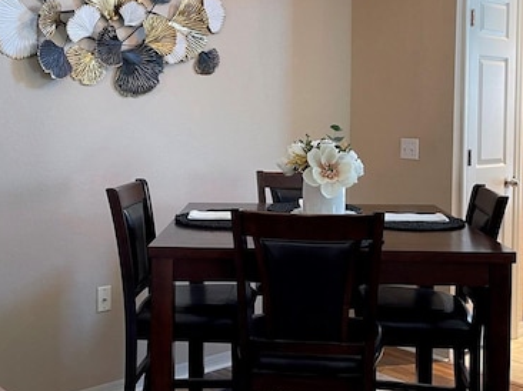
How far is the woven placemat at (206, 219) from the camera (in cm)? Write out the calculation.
Endpoints: (174, 219), (232, 219)
Physical size ≈ 20.2 cm
Size in pixels = 232 - 174 = 58 px
Focal length ≈ 700 px
Depth = focal length · physical size / size in pixels = 700 · 20.2 / 58 = 243.8 cm
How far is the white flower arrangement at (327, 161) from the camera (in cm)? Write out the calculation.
Endpoints: (284, 174), (344, 136)
Physical size ≈ 23.0 cm
Size in pixels = √((344 - 284)² + (174 - 136)²) = 71 px
Depth = focal length · physical size / size in pixels = 700 · 23.0 / 71 = 226.8 cm
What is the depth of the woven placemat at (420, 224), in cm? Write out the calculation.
Endpoints: (384, 222), (465, 222)
Physical size ≈ 28.3 cm
Size in pixels = 465 - 384 = 81 px
Depth = focal length · physical size / size in pixels = 700 · 28.3 / 81 = 244.6 cm
